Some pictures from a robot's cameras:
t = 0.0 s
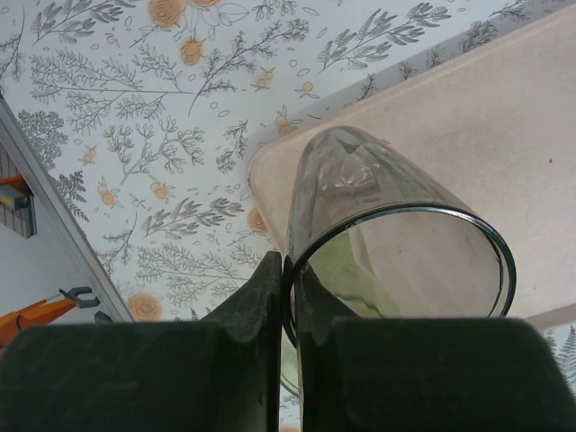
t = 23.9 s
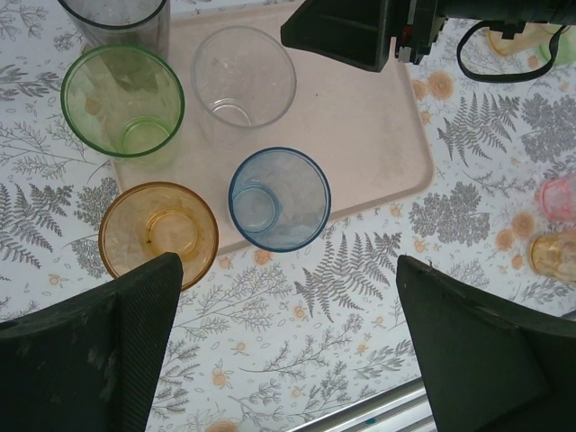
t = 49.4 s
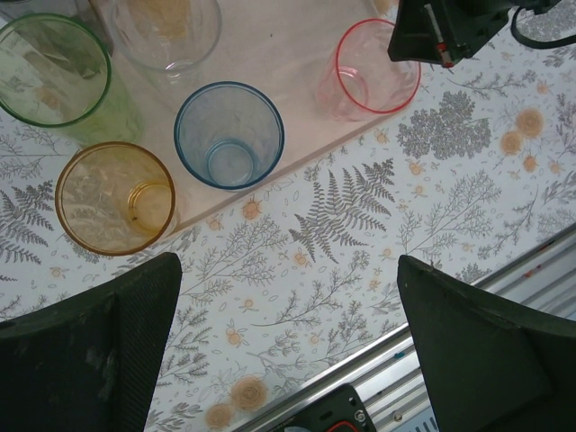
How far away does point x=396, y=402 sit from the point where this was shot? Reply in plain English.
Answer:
About 428 mm.
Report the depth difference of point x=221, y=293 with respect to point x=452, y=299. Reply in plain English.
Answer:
Roughly 304 mm farther from the camera.
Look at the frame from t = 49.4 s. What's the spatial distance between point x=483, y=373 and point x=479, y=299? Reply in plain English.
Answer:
Around 19 mm, point to point.
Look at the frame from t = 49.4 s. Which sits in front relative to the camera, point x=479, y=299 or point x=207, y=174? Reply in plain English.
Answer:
The nearer one is point x=479, y=299.
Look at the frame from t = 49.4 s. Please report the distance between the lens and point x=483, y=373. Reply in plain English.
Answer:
82 mm from the camera.
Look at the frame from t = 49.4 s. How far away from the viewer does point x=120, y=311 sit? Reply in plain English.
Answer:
Its depth is about 97 mm.
